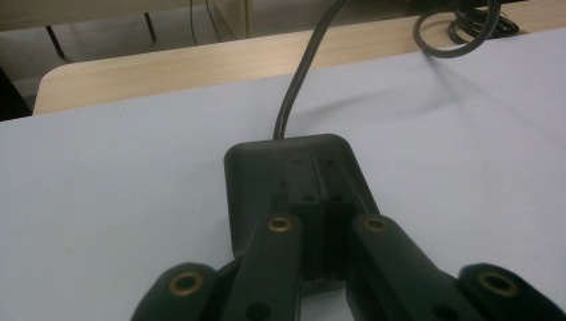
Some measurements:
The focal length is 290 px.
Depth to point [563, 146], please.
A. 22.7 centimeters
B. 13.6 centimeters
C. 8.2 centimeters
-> A
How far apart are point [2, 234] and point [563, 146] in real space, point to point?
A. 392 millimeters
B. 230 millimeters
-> A
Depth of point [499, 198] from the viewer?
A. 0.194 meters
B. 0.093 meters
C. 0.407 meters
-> A
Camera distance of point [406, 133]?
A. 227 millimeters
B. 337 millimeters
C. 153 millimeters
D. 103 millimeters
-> A
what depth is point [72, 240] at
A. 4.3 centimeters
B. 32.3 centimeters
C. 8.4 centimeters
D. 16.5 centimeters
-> D
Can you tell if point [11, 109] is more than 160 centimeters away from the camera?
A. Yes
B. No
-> B
